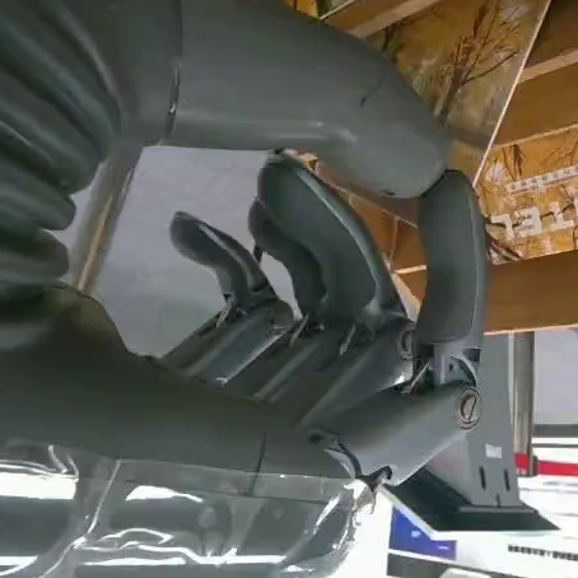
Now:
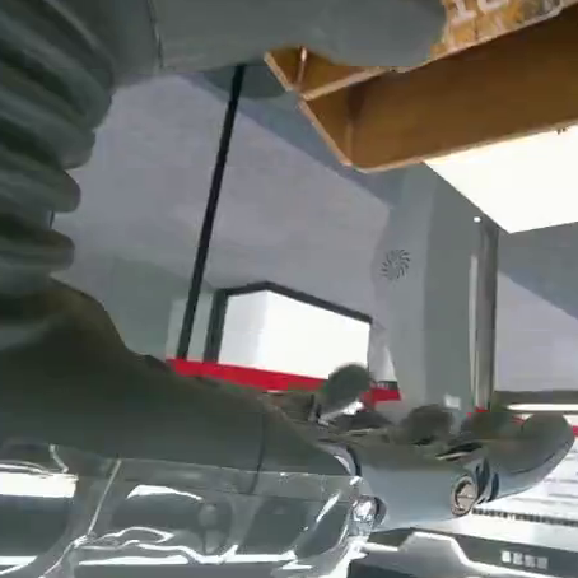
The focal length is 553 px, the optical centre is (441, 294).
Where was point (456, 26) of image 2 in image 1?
[554, 232]
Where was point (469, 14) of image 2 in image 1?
[567, 224]
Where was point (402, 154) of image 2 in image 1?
[490, 325]
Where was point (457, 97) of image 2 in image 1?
[544, 272]
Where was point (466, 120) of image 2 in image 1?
[554, 298]
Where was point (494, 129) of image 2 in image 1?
out of view
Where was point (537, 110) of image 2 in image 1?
out of view
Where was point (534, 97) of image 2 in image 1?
out of view
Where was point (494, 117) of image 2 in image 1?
out of view
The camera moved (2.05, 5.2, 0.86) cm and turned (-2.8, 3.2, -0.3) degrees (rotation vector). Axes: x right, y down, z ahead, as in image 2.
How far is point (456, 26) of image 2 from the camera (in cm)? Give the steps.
Same point in image 1: (554, 232)
Lens distortion: small
Corrected for the turn = (554, 232) rotated by (2.8, -3.2, 0.3) degrees = (523, 206)
Shift in y = 206 - 26 = 180 px
Pixels from centre = 206 - 294 = -88 px
Depth = (focal length · move down - pixels from centre · move ahead) / shift = (553 · 5.2 - (-88) · 0.86) / 180 = (2875.6 - (-75.68)) / 180 = 2951.28 / 180 = 16.4 cm
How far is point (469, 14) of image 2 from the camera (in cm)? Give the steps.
Same point in image 1: (567, 224)
Lens distortion: small
Corrected for the turn = (567, 224) rotated by (2.8, -3.2, 0.3) degrees = (536, 198)
Shift in y = 198 - 14 = 184 px
Pixels from centre = 198 - 294 = -96 px
Depth = (focal length · move down - pixels from centre · move ahead) / shift = (553 · 5.2 - (-96) · 0.86) / 184 = (2875.6 - (-82.56)) / 184 = 2958.16 / 184 = 16.1 cm
